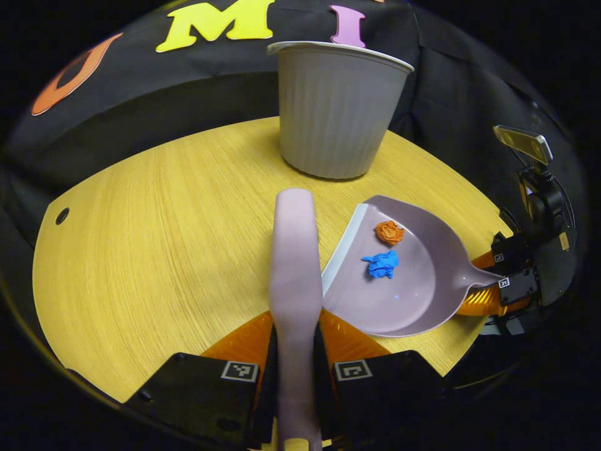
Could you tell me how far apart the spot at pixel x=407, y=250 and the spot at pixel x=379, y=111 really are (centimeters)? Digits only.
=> 19.5
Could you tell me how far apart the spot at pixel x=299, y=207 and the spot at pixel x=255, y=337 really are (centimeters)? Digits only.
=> 10.7
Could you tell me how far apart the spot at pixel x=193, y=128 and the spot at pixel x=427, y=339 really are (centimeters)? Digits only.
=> 63.9
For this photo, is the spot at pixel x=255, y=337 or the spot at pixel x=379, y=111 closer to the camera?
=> spot at pixel x=255, y=337
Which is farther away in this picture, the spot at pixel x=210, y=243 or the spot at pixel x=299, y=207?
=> spot at pixel x=210, y=243
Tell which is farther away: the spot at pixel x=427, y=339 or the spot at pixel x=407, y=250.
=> spot at pixel x=407, y=250
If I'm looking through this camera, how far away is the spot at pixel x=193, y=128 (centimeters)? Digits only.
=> 39.9
